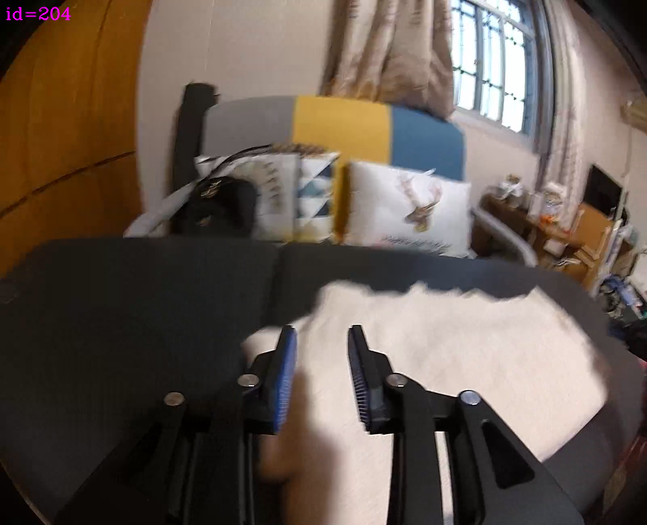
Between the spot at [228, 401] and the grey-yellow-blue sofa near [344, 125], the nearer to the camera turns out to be the spot at [228, 401].
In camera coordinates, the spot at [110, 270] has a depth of 33.6 cm.
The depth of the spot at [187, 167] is 88.0 cm.
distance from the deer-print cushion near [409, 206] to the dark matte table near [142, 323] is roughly 80.9 cm
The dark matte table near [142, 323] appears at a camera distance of 25.2 cm.
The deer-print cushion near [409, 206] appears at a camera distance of 79.3 cm.
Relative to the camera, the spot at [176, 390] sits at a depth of 18.9 cm.
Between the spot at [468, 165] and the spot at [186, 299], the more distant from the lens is the spot at [468, 165].
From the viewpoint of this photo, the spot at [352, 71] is 82.4 cm away.
